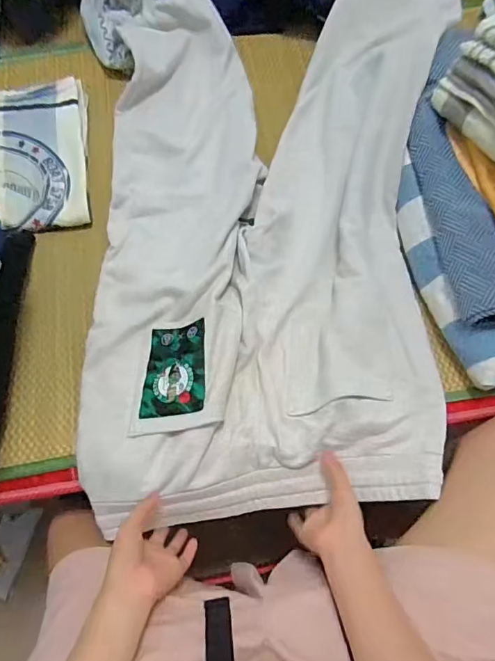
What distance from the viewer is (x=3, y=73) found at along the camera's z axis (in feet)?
2.682

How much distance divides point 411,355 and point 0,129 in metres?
0.711

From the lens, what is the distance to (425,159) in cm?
63.1

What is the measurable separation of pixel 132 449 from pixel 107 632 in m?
0.187

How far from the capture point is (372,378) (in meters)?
0.569

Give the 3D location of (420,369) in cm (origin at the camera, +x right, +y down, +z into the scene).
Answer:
(21.5, 4.8, 57.1)

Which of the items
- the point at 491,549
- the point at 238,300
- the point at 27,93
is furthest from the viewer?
the point at 27,93

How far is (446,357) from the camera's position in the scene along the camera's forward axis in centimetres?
59.8

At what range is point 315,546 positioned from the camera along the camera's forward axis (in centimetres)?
49.1

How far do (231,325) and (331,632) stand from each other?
0.347m

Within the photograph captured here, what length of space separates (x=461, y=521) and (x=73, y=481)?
44.7 centimetres

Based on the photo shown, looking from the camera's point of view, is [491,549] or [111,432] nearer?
[491,549]

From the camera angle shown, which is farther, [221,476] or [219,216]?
[219,216]

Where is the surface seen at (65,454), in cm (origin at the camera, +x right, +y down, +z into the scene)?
(-22.4, 15.3, 57.1)

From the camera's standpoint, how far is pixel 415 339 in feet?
1.955

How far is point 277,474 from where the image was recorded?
1.831 ft

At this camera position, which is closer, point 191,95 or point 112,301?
point 112,301

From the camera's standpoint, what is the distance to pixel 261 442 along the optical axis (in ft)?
1.819

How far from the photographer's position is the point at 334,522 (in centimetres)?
49.8

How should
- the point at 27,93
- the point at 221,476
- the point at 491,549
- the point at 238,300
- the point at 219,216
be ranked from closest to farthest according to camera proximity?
1. the point at 491,549
2. the point at 221,476
3. the point at 238,300
4. the point at 219,216
5. the point at 27,93

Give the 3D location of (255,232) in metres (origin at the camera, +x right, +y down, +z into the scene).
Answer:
(0.011, -0.137, 0.646)

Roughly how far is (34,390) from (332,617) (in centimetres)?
43.3

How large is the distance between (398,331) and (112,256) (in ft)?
1.336
